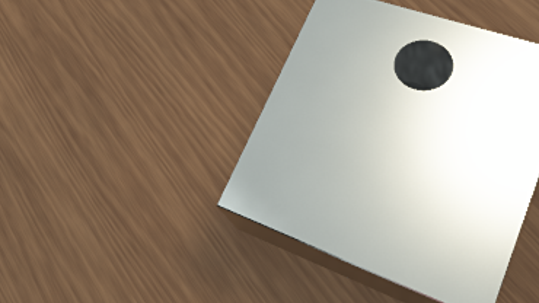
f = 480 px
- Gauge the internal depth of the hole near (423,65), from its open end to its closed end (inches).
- 1.5 in.
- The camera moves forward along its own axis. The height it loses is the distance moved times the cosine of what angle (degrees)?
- 21°.
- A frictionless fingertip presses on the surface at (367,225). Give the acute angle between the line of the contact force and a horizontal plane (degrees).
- 90°.
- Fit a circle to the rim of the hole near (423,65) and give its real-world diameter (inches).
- 1.0 in.
